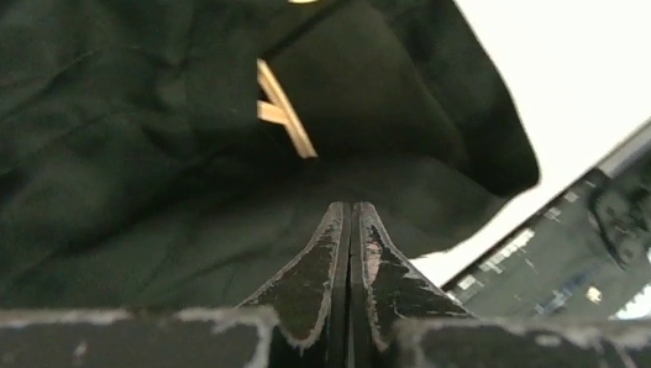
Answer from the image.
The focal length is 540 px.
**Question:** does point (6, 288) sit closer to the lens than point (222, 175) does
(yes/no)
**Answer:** Yes.

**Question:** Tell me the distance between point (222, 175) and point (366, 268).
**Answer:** Just about 0.199 m.

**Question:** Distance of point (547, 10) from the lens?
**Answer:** Looks like 0.352 m.

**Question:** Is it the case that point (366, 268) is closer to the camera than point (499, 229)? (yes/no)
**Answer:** Yes.

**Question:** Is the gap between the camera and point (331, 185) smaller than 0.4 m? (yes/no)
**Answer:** Yes.

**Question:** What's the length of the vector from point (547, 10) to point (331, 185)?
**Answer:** Roughly 0.216 m.

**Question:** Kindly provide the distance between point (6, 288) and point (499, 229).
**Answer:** Roughly 0.288 m.

